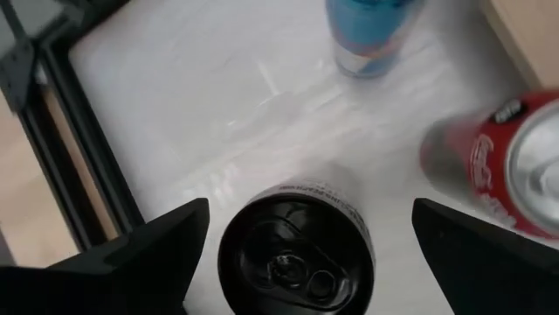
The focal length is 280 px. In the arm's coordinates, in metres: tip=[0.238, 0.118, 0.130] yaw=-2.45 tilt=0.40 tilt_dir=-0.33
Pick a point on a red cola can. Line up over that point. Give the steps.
Red cola can: at (490, 152)
Spot straight below the gripper: (308, 209)
Gap right in the picture ≈ 0.073 m
Gap up in the picture ≈ 0.023 m
Picture right, in the arm's axes = (cos(yaw), sin(yaw)) = (cos(-2.45), sin(-2.45)) = (-0.770, -0.638)
Picture up, in the arm's axes = (-sin(yaw), cos(yaw)) = (0.638, -0.770)
Move = gap right × picture right + gap up × picture up = 0.073 × (-0.770, -0.638) + 0.023 × (0.638, -0.770) = (-0.042, -0.064) m
New position = tip + move = (0.238, 0.118) + (-0.042, -0.064) = (0.196, 0.054) m
Distance to move = √((-0.042)² + (-0.064)²) = 0.077 m
Lined up to begin with (within 0.02 m)? 0.077 ≥ 0.02, so no
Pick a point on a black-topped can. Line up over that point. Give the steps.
Black-topped can: at (295, 263)
Spot straight below the gripper: (308, 209)
Gap right in the picture ≈ -0.003 m
Gap up in the picture ≈ -0.016 m
Picture right, in the arm's axes = (cos(yaw), sin(yaw)) = (cos(-2.45), sin(-2.45)) = (-0.770, -0.638)
Picture up, in the arm's axes = (-sin(yaw), cos(yaw)) = (0.638, -0.770)
Move = gap right × picture right + gap up × picture up = -0.003 × (-0.770, -0.638) + (-0.016) × (0.638, -0.770) = (-0.008, 0.014) m
New position = tip + move = (0.238, 0.118) + (-0.008, 0.014) = (0.230, 0.132) m
Distance to move = √((-0.008)² + 0.014²) = 0.016 m
Lined up to begin with (within 0.02 m)? 0.016 < 0.02, so yes
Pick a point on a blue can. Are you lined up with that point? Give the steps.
Blue can: at (371, 23)
Spot straight below the gripper: (308, 209)
Gap right in the picture ≈ 0.026 m
Gap up in the picture ≈ 0.081 m
Picture right, in the arm's axes = (cos(yaw), sin(yaw)) = (cos(-2.45), sin(-2.45)) = (-0.770, -0.638)
Picture up, in the arm's axes = (-sin(yaw), cos(yaw)) = (0.638, -0.770)
Move = gap right × picture right + gap up × picture up = 0.026 × (-0.770, -0.638) + 0.081 × (0.638, -0.770) = (0.032, -0.079) m
New position = tip + move = (0.238, 0.118) + (0.032, -0.079) = (0.270, 0.039) m
Distance to move = √(0.032² + (-0.079)²) = 0.085 m
Lined up (within 0.02 m)? 0.085 ≥ 0.02, so no
